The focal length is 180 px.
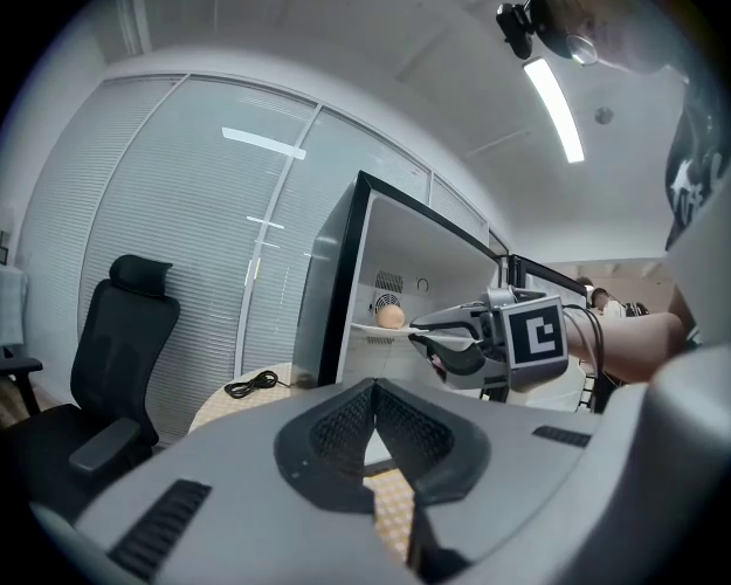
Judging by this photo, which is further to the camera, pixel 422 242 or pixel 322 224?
pixel 322 224

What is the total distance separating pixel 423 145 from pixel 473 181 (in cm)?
91.3

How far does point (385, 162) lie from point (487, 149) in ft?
5.772

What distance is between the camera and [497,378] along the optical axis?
0.135 metres

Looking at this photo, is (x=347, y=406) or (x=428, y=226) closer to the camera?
(x=347, y=406)

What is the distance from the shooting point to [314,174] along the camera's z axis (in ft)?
3.094

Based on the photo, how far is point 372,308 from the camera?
0.459 m

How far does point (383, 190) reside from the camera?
23.4 centimetres

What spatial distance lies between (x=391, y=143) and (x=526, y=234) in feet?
9.067

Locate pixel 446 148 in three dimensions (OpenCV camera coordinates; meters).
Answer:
(0.917, -1.669, 1.594)

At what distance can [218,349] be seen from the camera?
28.16 inches

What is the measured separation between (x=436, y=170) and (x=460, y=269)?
1603 millimetres

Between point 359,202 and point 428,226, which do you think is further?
point 428,226

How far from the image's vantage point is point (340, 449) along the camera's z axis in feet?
0.223

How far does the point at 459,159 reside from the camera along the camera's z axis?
67.40 inches

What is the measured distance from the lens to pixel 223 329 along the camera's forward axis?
735mm

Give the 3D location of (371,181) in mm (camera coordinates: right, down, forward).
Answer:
(8, -156, 225)
